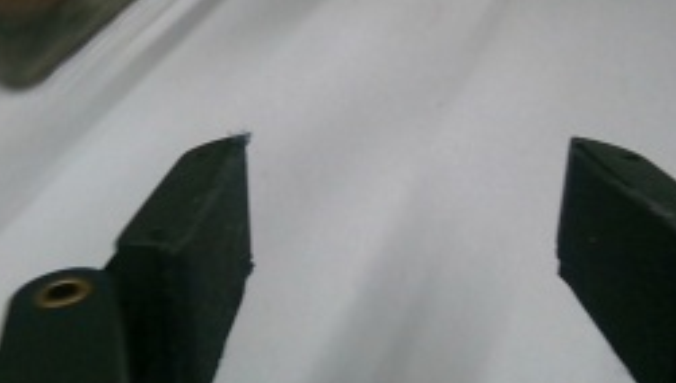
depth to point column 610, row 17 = 26.1 cm
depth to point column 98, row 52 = 23.0 cm
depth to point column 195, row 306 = 7.4 cm
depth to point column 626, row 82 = 23.7 cm
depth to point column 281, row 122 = 21.6 cm
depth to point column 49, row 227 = 18.6 cm
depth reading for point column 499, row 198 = 20.2 cm
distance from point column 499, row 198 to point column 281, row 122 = 8.3 cm
